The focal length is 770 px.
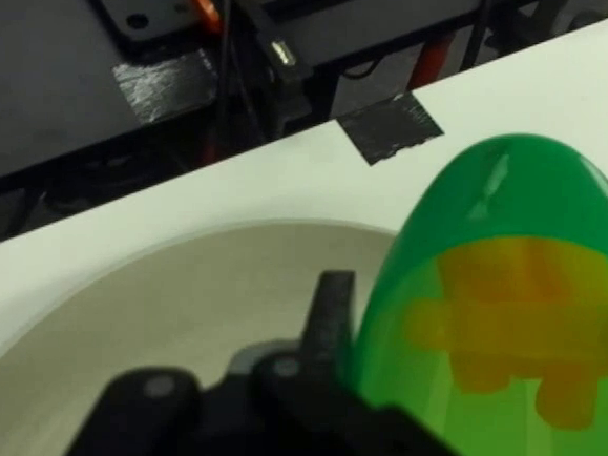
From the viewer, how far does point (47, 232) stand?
344 mm

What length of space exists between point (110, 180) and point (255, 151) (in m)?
0.078

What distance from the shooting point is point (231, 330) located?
12.14 inches

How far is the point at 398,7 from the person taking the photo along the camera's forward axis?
45.4 cm

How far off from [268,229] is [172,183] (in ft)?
0.278

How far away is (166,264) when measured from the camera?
0.285 m

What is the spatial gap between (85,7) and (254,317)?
20.8cm

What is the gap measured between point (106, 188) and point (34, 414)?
0.153 m

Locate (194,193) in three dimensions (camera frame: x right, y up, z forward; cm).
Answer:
(-5.0, 1.6, 36.3)

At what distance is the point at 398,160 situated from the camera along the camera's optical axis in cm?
39.2

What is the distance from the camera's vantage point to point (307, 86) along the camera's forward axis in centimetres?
42.7

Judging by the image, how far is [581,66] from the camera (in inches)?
17.68

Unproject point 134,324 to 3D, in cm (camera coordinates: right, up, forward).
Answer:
(-6.1, -3.5, 28.8)

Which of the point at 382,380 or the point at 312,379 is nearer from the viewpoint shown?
the point at 312,379

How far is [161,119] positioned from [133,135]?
0.051 ft

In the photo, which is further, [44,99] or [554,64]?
[554,64]

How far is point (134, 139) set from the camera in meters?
0.388

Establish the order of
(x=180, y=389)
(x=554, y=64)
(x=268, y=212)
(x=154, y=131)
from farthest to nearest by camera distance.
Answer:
(x=554, y=64)
(x=154, y=131)
(x=268, y=212)
(x=180, y=389)

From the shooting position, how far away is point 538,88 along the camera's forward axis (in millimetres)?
433

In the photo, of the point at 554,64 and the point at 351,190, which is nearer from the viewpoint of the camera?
the point at 351,190

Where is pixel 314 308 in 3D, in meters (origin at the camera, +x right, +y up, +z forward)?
(0.002, -0.015, 0.141)

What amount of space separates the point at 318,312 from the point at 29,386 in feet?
0.519

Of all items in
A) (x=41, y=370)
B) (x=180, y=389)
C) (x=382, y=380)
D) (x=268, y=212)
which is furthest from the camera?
(x=268, y=212)
